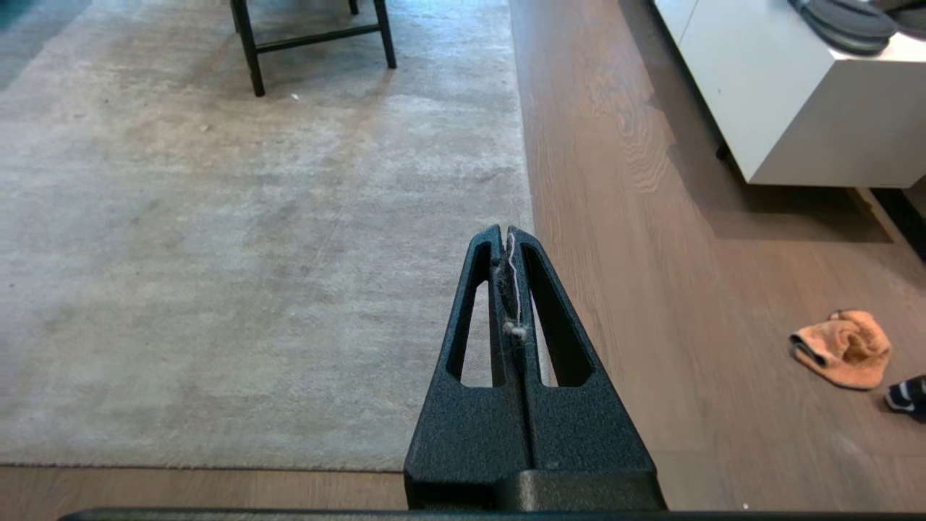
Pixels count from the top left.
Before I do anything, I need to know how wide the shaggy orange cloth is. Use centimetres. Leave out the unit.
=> 14.1
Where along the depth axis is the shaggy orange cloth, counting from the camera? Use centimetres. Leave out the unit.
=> 89.2
